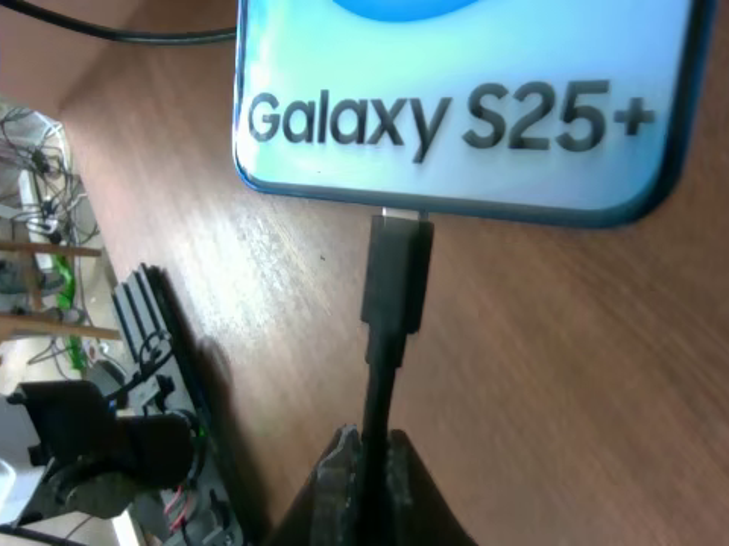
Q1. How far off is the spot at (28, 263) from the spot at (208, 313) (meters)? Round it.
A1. 1.71 m.

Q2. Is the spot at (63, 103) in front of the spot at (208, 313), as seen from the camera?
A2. Nope.

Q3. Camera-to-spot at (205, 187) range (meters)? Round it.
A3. 0.53 m.

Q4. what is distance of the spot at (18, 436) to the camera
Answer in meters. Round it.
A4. 0.30 m.

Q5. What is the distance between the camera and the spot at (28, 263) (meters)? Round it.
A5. 1.82 m.

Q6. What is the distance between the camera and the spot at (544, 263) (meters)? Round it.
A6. 0.34 m.

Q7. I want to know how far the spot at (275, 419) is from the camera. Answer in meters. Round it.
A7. 0.43 m.

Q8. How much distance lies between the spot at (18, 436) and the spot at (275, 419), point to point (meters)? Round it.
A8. 0.18 m.

